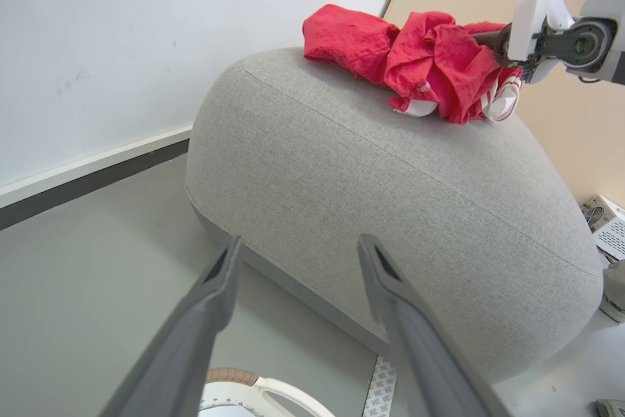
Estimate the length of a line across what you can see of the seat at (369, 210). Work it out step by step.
Physical size ≈ 53.4 cm
Opposite edges: (187, 154), (600, 282)
Size in pixels = √((600 − 187)² + (282 − 154)²) = 432 px
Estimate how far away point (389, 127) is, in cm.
32.2
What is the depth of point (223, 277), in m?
0.084
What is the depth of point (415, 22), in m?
0.312
